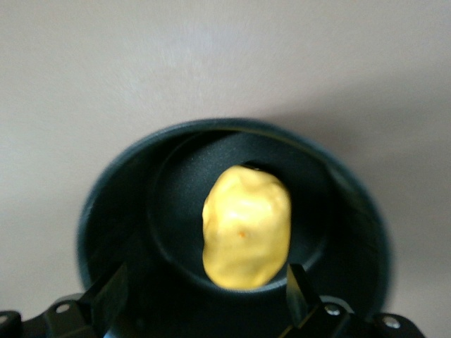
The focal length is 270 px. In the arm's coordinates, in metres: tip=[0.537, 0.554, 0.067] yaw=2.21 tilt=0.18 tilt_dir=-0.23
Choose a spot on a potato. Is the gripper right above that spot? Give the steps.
Potato: pixel (246, 227)
Where the gripper would land: (216, 247)
Gap right in the image ≈ 0.021 m
Gap up in the image ≈ 0.016 m
Image right, in the arm's axes = (cos(yaw), sin(yaw)) = (cos(2.21), sin(2.21)) = (-0.597, 0.803)
Image up, in the arm's axes = (-sin(yaw), cos(yaw)) = (-0.803, -0.597)
Move = gap right × image right + gap up × image up = 0.021 × (-0.597, 0.803) + 0.016 × (-0.803, -0.597) = (-0.025, 0.007) m
Goal = tip + move = (0.537, 0.554) + (-0.025, 0.007) = (0.512, 0.561) m
Distance to move = √((-0.025)² + 0.007²) = 0.026 m
Lined up (within 0.02 m)? 0.026 ≥ 0.02, so no
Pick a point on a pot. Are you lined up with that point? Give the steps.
Pot: pixel (176, 204)
Where the gripper would land: (216, 247)
Gap right in the image ≈ -0.040 m
Gap up in the image ≈ 0.015 m
Image right, in the arm's axes = (cos(yaw), sin(yaw)) = (cos(2.21), sin(2.21)) = (-0.597, 0.803)
Image up, in the arm's axes = (-sin(yaw), cos(yaw)) = (-0.803, -0.597)
Move = gap right × image right + gap up × image up = -0.040 × (-0.597, 0.803) + 0.015 × (-0.803, -0.597) = (0.012, -0.041) m
Goal = tip + move = (0.537, 0.554) + (0.012, -0.041) = (0.549, 0.513) m
Distance to move = √(0.012² + (-0.041)²) = 0.043 m
Lined up (within 0.02 m)? 0.043 ≥ 0.02, so no
